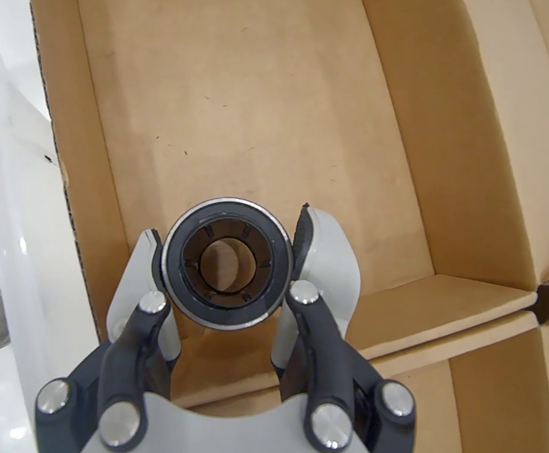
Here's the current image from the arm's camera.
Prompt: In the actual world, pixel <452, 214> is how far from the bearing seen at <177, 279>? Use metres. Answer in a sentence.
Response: The real-world distance between pixel <452, 214> and the bearing seen at <177, 279> is approximately 0.170 metres.

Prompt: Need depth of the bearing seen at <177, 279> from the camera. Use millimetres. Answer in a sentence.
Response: The distance between the lens and the bearing seen at <177, 279> is 103 millimetres.

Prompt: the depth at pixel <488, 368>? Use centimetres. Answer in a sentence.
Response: The camera sees pixel <488, 368> at a depth of 18.0 centimetres.

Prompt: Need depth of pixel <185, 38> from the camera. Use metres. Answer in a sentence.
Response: The distance between the lens and pixel <185, 38> is 0.183 metres.

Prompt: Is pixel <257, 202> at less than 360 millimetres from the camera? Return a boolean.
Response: True

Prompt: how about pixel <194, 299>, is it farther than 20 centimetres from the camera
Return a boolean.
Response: False

